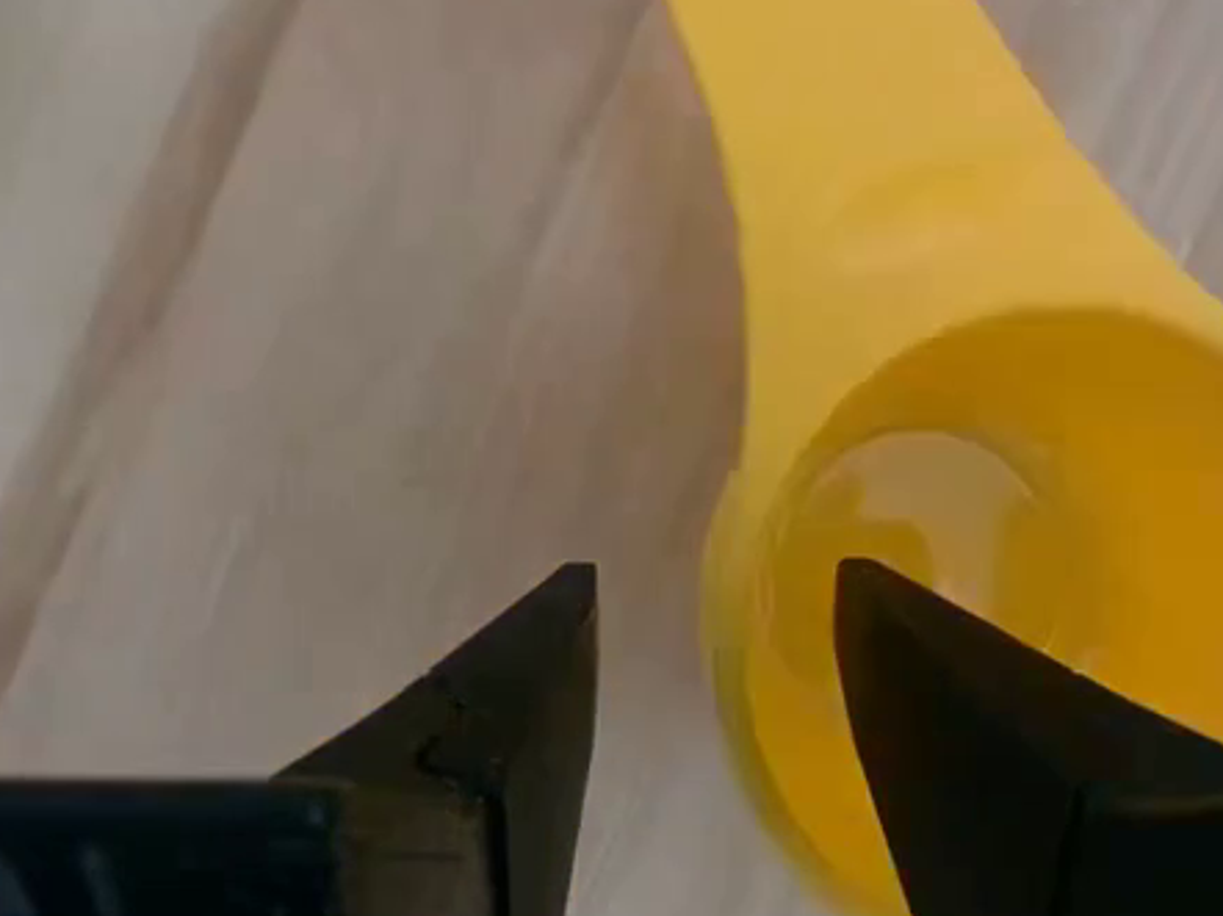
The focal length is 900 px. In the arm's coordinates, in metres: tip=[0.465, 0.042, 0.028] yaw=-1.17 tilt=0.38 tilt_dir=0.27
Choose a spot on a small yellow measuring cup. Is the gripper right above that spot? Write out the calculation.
Small yellow measuring cup: at (1066, 590)
Spot straight below the gripper: (711, 594)
Gap right in the image ~ 0.055 m
Gap up in the image ~ -0.001 m
Image right, in the arm's axes = (cos(yaw), sin(yaw)) = (cos(-1.17), sin(-1.17)) = (0.390, -0.921)
Image up, in the arm's axes = (-sin(yaw), cos(yaw)) = (0.921, 0.390)
Move = gap right * image right + gap up * image up = 0.055 * (0.390, -0.921) + (-0.001) * (0.921, 0.390) = (0.021, -0.051) m
New position = tip + move = (0.465, 0.042) + (0.021, -0.051) = (0.486, -0.009) m
Length of the move = sqrt(0.021**2 + (-0.051)**2) = 0.055 m
Lined up (within 0.02 m)? 0.055 >= 0.02, so no
